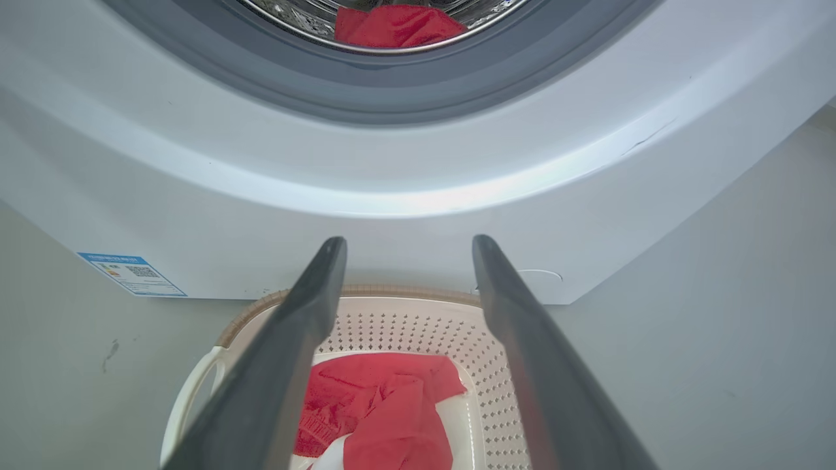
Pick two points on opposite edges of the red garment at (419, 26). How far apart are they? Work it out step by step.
Actual span ≈ 11.4 cm
Edge pixels: (336, 26), (464, 26)
Span in pixels = 464 - 336 = 128 px
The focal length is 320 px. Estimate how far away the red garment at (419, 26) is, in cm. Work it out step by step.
Depth = focal length · actual span / span in pixels = 320 · 11.4 / 128 = 28.5 cm
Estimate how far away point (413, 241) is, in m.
0.314
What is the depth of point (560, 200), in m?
0.268
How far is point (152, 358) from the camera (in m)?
0.402
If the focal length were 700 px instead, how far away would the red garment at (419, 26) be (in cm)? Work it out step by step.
Depth = focal length · actual span / span in pixels = 700 · 11.4 / 128 = 62.3 cm
